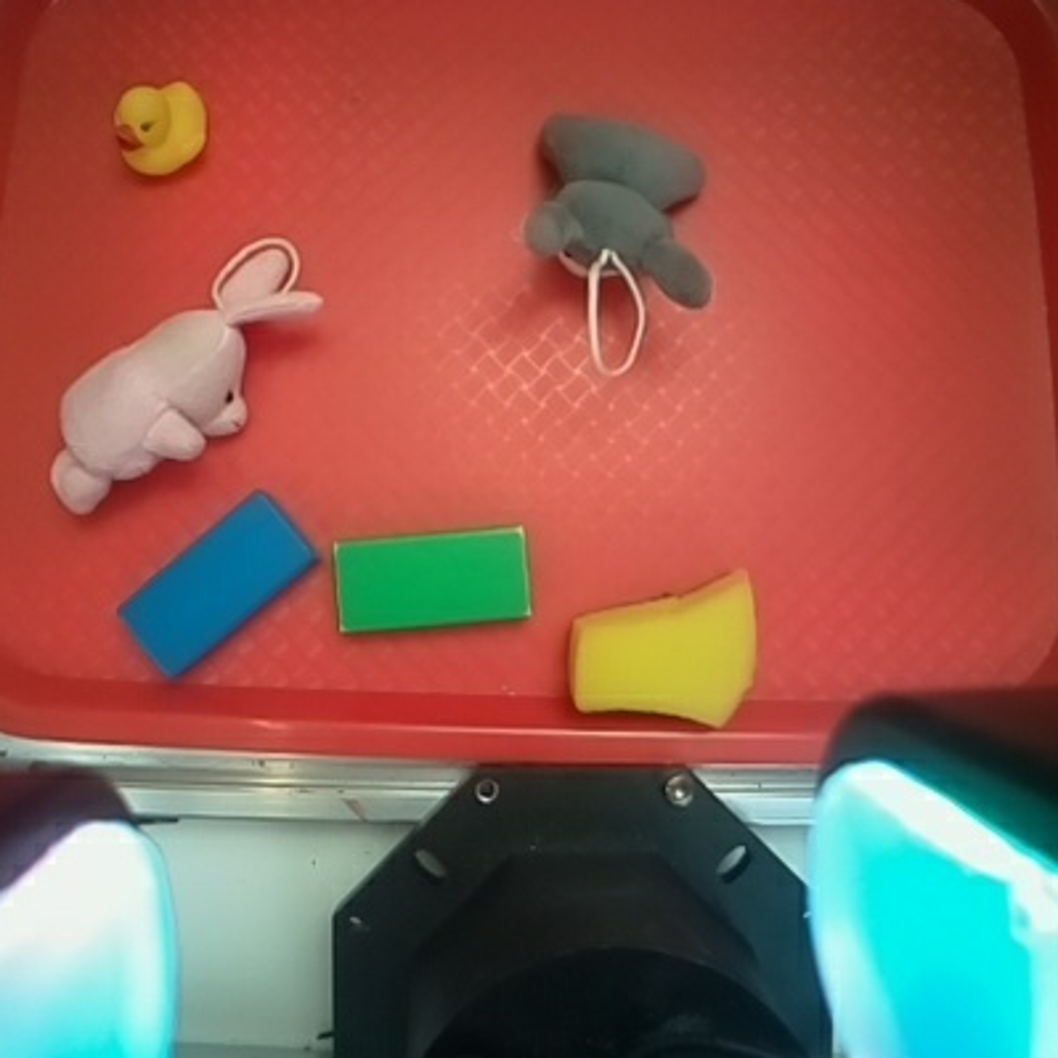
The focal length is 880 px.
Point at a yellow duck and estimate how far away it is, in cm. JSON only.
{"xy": [157, 117], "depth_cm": 30.1}
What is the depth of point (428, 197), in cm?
31.2
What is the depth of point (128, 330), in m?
0.306
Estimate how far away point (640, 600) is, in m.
0.296
